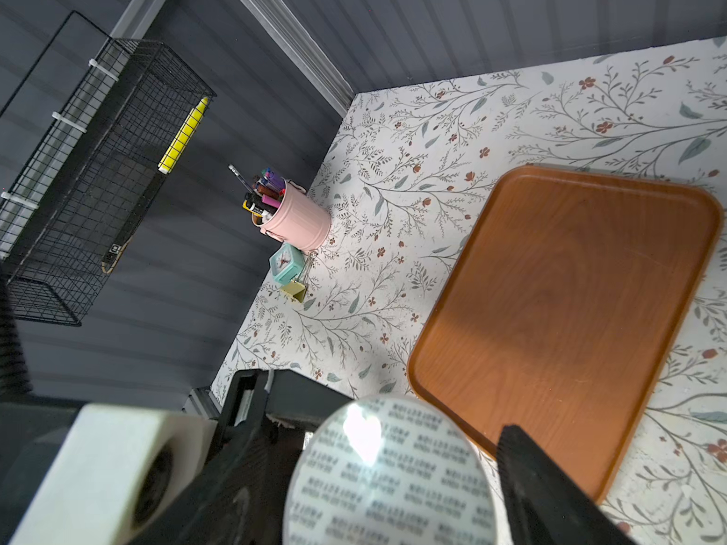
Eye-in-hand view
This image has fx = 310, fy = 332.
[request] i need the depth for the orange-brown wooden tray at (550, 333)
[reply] 32.8 cm.
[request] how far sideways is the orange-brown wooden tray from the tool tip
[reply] Right: 17.0 cm.
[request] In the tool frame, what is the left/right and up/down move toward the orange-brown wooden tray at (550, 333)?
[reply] Right: 17.0 cm / down: 11.8 cm.
